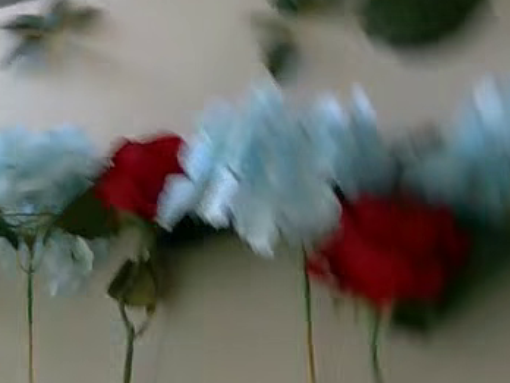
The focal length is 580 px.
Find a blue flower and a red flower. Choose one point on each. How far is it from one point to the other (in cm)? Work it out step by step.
Blue flower: pixel (267, 166), depth ~ 32.4 cm
Red flower: pixel (377, 251), depth ~ 30.9 cm
Difference in the image plane ~ 7.5 cm
Depth difference = 32.4 - 30.9 = 1.5 cm
Straight-line distance = sqrt(difference in the image plane**2 + depth difference**2) = sqrt(7.5**2 + 1.5**2) = 7.6 cm
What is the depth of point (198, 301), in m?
0.430
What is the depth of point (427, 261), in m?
0.303
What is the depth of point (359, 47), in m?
0.447
